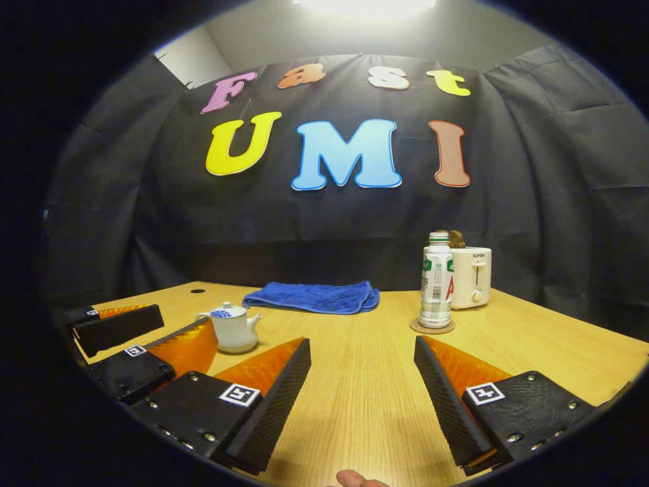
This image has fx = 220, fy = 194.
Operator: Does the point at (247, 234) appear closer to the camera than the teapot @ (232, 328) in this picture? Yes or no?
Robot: no
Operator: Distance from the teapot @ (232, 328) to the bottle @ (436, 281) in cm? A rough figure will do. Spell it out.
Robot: thirty-five centimetres
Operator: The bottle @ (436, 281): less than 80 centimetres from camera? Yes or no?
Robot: yes
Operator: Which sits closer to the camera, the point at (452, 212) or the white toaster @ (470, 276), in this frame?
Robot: the white toaster @ (470, 276)
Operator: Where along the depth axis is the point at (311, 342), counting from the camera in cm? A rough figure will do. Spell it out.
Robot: thirty-three centimetres
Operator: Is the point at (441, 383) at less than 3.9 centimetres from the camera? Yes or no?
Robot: no
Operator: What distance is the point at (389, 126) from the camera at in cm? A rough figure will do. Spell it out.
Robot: sixty-two centimetres
